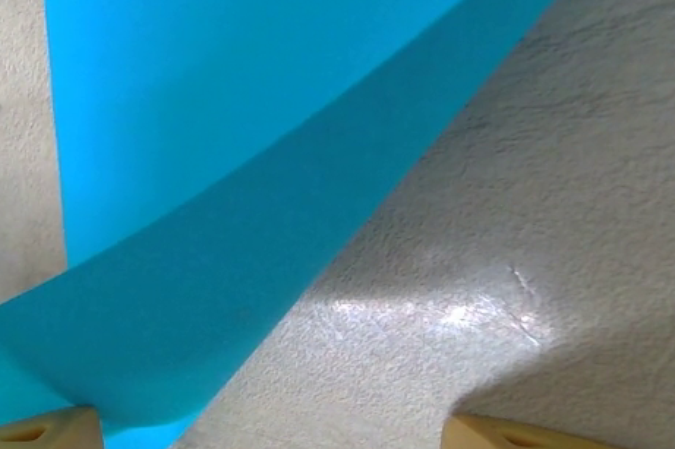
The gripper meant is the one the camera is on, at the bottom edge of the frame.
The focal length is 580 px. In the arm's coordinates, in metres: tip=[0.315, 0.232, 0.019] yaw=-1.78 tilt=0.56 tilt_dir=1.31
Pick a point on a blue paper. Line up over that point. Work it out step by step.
Blue paper: pixel (267, 41)
Where the gripper would land: (316, 388)
Gap right in the picture ≈ -0.005 m
Gap up in the picture ≈ 0.060 m
Picture right, in the arm's axes = (cos(yaw), sin(yaw)) = (cos(-1.78), sin(-1.78)) = (-0.208, -0.978)
Picture up, in the arm's axes = (-sin(yaw), cos(yaw)) = (0.978, -0.208)
Move = gap right · picture right + gap up · picture up = -0.005 · (-0.208, -0.978) + 0.060 · (0.978, -0.208) = (0.060, -0.008) m
Goal = tip + move = (0.315, 0.232) + (0.060, -0.008) = (0.375, 0.224) m
Distance to move = √(0.060² + (-0.008)²) = 0.061 m
Lined up before the move (within 0.02 m)? 0.061 ≥ 0.02, so no
